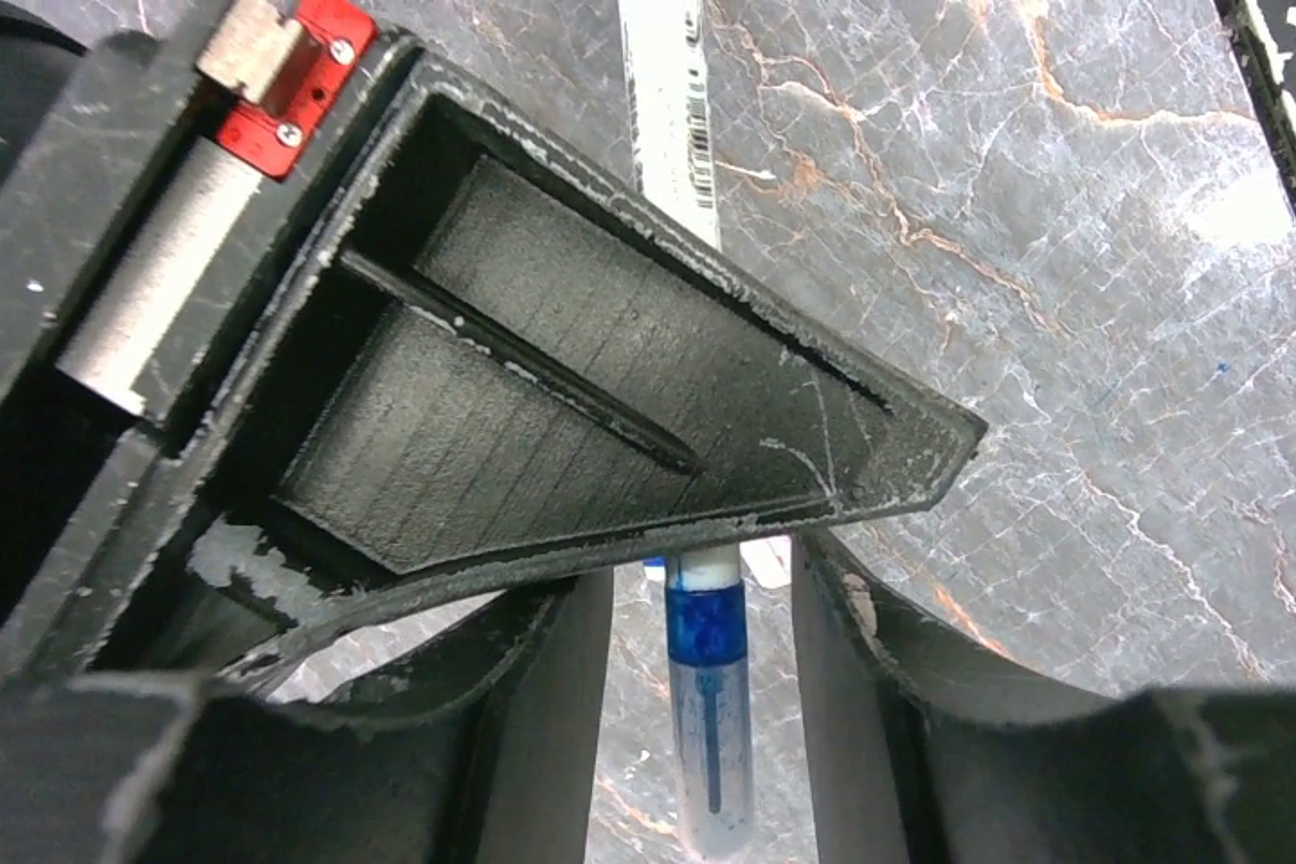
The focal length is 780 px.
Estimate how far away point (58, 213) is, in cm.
7.3
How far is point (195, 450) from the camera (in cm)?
8.6
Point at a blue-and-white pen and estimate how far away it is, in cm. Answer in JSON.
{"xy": [706, 593], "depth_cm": 12.4}
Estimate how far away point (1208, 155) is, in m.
0.247
